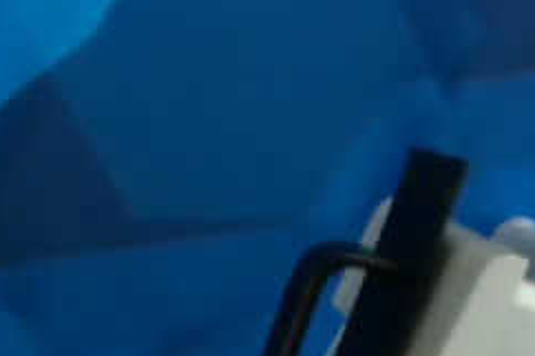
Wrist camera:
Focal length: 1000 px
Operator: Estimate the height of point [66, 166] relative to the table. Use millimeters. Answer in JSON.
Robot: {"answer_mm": 0}
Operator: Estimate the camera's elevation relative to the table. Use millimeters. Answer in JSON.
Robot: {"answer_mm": 417}
